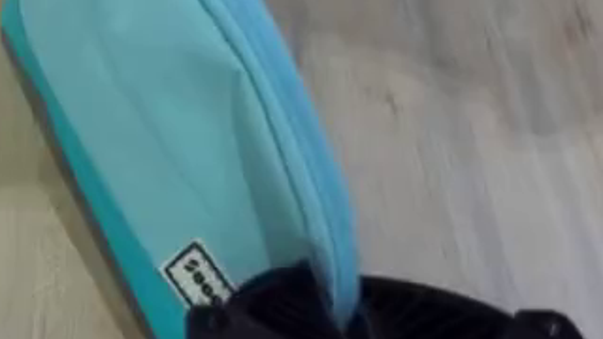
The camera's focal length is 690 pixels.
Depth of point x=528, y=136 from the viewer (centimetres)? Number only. 36.3
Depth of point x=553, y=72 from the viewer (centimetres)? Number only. 39.1
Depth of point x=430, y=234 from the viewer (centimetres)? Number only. 31.5
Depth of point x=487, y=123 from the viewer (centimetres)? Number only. 35.9
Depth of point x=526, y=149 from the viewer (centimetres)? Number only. 35.8
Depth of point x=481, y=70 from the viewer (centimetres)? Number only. 37.6
